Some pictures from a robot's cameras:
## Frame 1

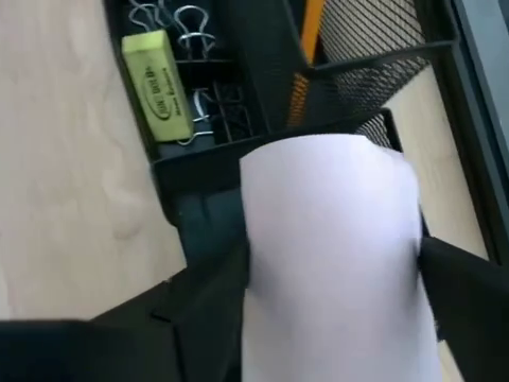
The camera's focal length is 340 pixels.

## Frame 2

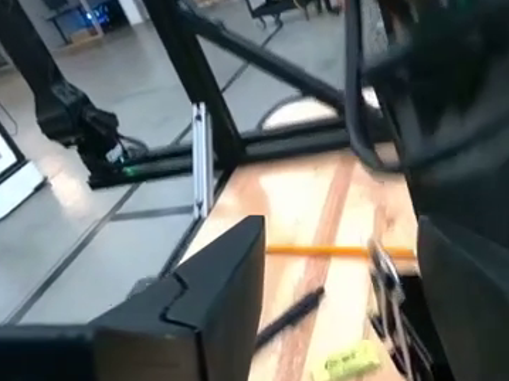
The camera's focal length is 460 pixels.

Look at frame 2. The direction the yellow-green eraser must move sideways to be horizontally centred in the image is left.
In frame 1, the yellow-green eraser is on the left.
